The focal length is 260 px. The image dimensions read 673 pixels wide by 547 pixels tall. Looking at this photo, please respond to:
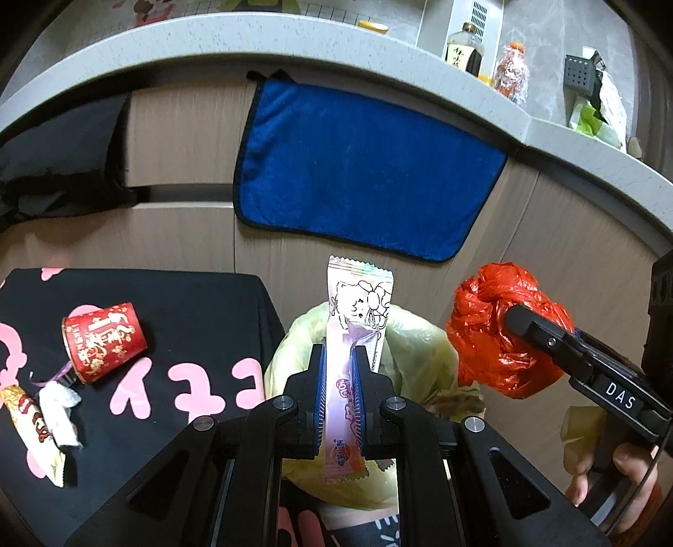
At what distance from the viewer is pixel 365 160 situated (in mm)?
291

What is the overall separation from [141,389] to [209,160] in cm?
26.0

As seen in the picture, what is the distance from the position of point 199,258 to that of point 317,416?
32.2 cm

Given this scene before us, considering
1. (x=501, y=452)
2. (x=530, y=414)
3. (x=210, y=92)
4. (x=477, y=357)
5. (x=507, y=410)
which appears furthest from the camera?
(x=507, y=410)

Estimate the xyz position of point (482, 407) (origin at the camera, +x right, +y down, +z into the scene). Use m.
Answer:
(0.156, 0.132, 0.224)

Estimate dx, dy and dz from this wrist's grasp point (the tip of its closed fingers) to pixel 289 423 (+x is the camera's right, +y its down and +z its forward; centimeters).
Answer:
(-1.5, 0.8, -5.9)

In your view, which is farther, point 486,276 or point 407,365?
point 407,365

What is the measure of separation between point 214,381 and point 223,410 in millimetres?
32

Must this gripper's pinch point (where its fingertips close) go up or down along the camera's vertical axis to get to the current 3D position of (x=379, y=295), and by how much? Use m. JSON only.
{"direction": "up", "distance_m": 0.029}

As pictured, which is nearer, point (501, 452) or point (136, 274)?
point (501, 452)

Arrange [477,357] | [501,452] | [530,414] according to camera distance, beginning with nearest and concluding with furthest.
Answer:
[501,452]
[477,357]
[530,414]

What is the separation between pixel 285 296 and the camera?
1.301ft

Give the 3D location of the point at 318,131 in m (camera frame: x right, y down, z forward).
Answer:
(-0.021, -0.174, 0.258)

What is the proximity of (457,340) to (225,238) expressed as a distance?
29.7 centimetres

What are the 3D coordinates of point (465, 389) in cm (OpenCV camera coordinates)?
(14.5, 11.9, 25.1)

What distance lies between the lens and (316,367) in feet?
0.324

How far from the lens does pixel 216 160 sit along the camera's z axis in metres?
0.256

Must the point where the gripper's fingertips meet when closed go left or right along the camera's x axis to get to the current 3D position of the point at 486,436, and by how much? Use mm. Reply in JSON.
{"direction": "right", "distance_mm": 43}

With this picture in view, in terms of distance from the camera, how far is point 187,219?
0.288 metres

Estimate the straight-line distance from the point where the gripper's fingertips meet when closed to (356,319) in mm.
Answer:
20

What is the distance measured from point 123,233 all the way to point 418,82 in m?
0.429

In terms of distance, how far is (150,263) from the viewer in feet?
1.005

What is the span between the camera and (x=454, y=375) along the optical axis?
0.900 feet

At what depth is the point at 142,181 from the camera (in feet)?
0.786

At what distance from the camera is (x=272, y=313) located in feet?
1.175

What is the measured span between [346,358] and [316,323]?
17.0cm

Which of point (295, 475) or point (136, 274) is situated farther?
point (136, 274)
